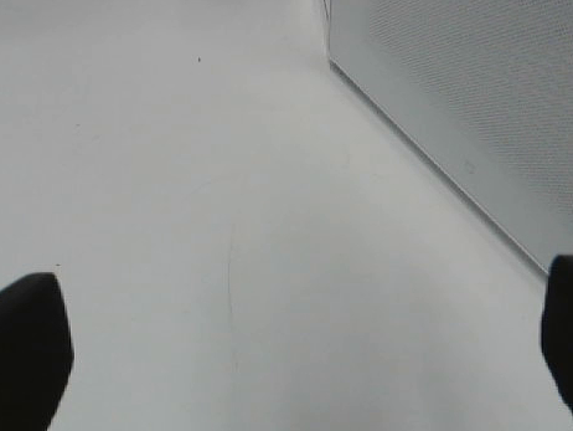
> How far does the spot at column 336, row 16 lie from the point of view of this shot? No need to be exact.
50 cm
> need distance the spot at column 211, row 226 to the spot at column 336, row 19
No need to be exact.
21 cm
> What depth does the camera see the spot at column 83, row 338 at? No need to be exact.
38 cm
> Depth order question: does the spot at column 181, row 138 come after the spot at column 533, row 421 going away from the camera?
yes
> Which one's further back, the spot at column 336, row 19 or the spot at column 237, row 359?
the spot at column 336, row 19
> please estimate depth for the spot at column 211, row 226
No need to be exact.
43 cm
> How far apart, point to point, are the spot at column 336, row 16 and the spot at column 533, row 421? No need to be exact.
33 cm
